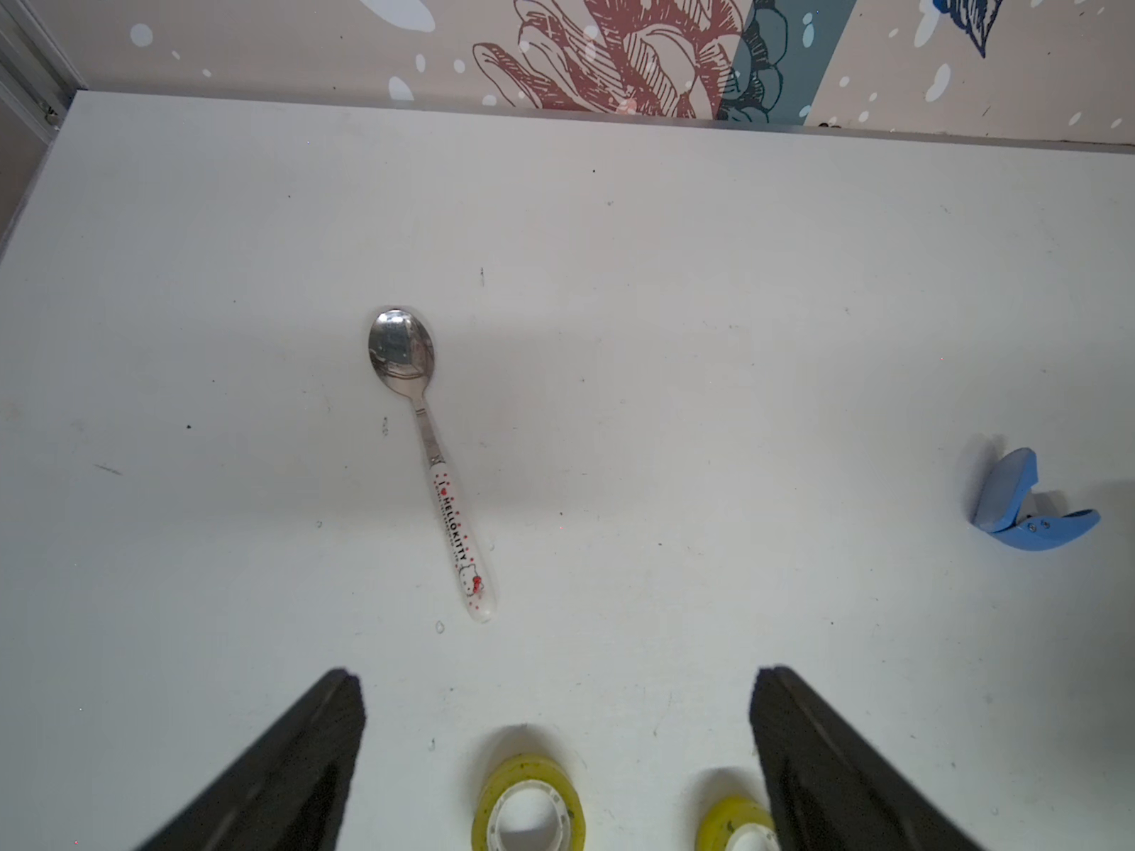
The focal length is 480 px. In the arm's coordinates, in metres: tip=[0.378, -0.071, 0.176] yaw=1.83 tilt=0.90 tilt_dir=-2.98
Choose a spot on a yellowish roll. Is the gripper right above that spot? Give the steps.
Yellowish roll: pixel (528, 772)
Where the gripper would land: (522, 663)
Gap right in the image ≈ 0.004 m
Gap up in the image ≈ -0.041 m
Image right, in the arm's axes = (cos(yaw), sin(yaw)) = (cos(1.83), sin(1.83)) = (-0.256, 0.967)
Image up, in the arm's axes = (-sin(yaw), cos(yaw)) = (-0.967, -0.256)
Move = gap right × image right + gap up × image up = 0.004 × (-0.256, 0.967) + (-0.041) × (-0.967, -0.256) = (0.039, 0.014) m
Goal = tip + move = (0.378, -0.071) + (0.039, 0.014) = (0.417, -0.057) m
Distance to move = √(0.039² + 0.014²) = 0.041 m
Lined up (within 0.02 m)? 0.041 ≥ 0.02, so no
